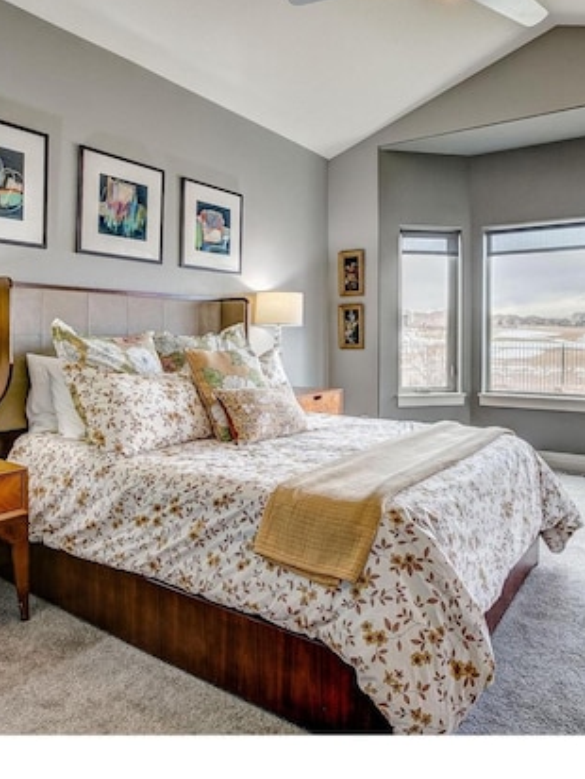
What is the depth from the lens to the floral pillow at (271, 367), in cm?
324.1
